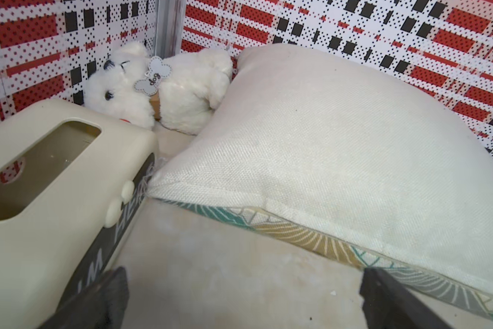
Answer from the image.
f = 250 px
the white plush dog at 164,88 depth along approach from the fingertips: 292 mm
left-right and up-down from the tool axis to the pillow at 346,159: 90 mm right, then 25 mm down
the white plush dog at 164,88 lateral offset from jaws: 112 mm left
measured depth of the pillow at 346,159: 219 mm
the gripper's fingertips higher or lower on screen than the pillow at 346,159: lower
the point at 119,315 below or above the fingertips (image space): below
